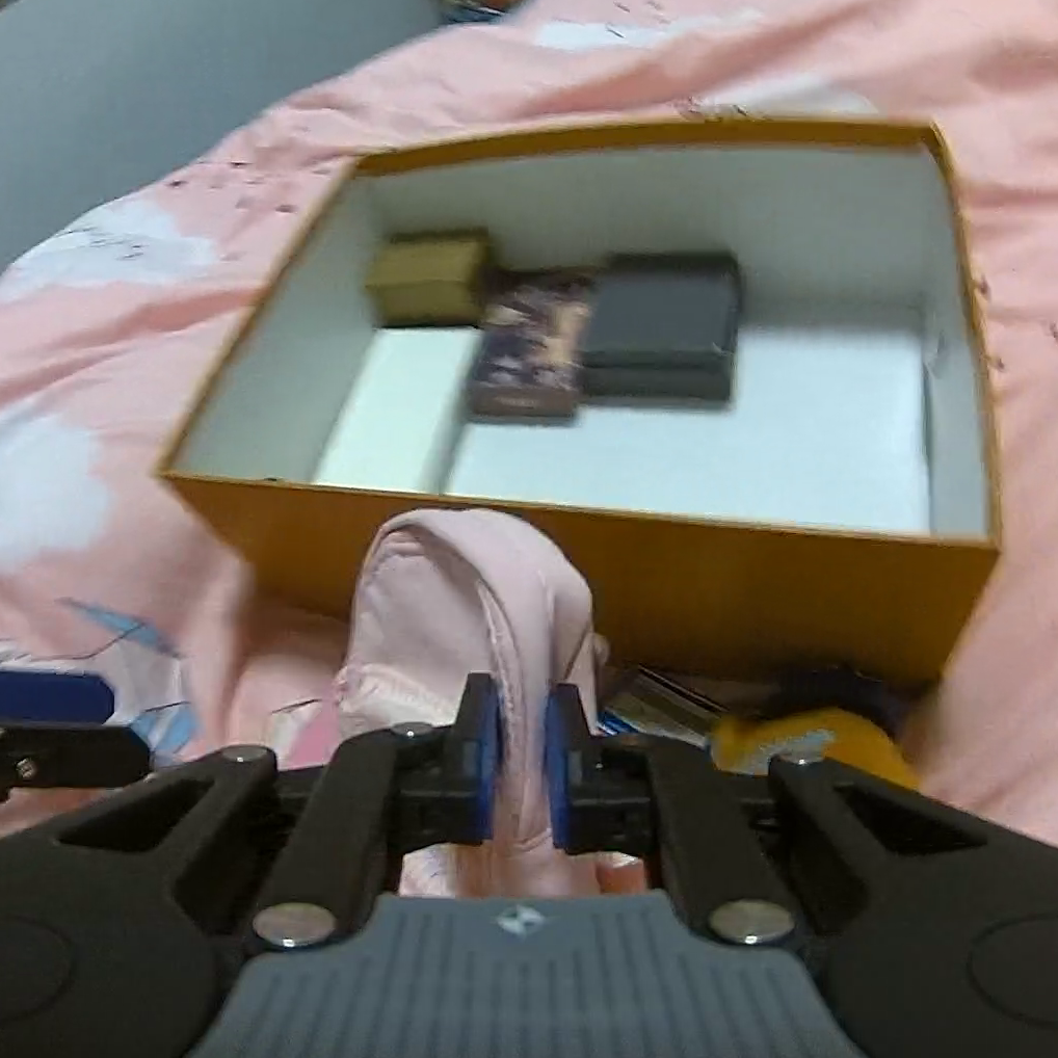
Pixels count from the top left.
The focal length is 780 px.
> The box near <858, 402> doesn't move. Which way, right or left, does the dark case near <662, 327> need to travel in the image to reach it?
Right
> Is the dark case near <662, 327> too wide to grasp if the fingers open to 0.2 m? (Y/N)
N
